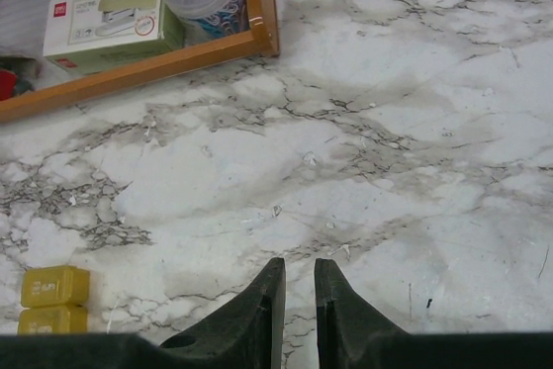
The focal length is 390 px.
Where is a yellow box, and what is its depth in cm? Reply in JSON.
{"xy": [54, 286], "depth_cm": 28.2}
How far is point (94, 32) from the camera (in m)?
0.311
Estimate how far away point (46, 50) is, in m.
0.319
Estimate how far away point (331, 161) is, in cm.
28.1
